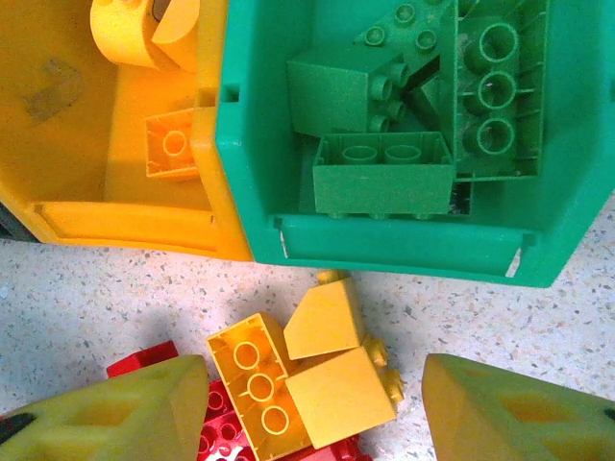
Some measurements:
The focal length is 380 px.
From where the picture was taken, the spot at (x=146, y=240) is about 7 inches away.
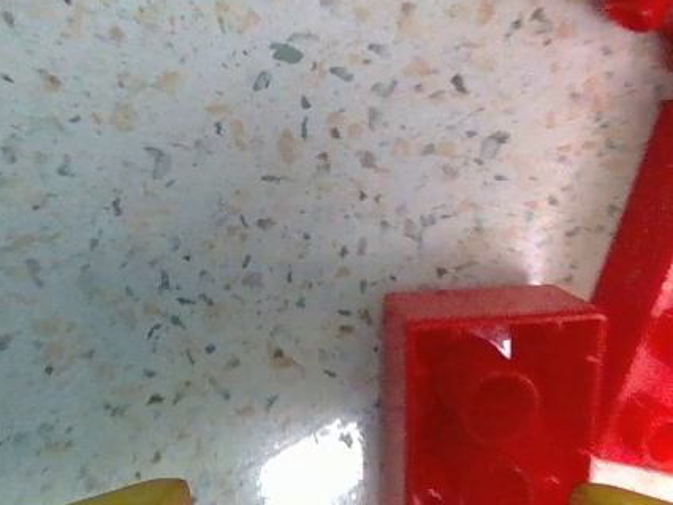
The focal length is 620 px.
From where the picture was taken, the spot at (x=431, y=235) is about 4 inches away.
